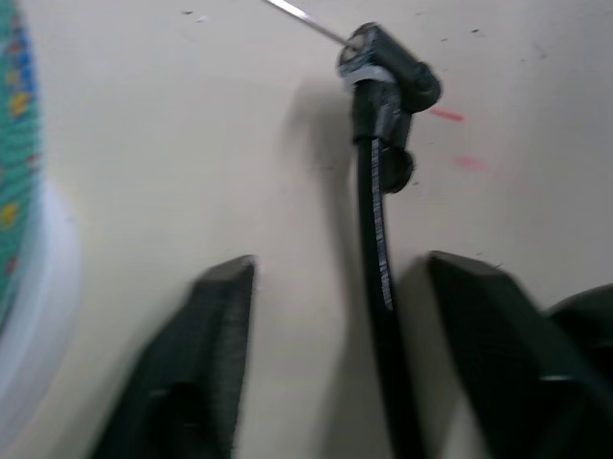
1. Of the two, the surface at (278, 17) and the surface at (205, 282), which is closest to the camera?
surface at (205, 282)
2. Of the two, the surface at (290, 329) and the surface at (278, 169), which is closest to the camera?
surface at (290, 329)
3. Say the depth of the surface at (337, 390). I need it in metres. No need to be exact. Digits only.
0.09
